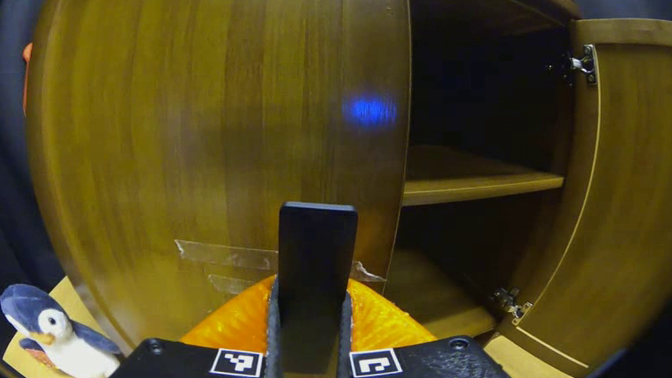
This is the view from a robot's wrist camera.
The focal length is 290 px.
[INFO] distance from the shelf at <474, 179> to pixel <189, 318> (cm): 29.0
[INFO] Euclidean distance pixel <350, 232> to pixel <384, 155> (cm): 6.1
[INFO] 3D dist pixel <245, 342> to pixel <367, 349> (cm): 4.3
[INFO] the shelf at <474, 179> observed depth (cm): 24.2
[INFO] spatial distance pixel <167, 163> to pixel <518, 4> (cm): 34.4
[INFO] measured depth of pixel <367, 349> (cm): 8.3
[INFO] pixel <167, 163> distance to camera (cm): 14.4
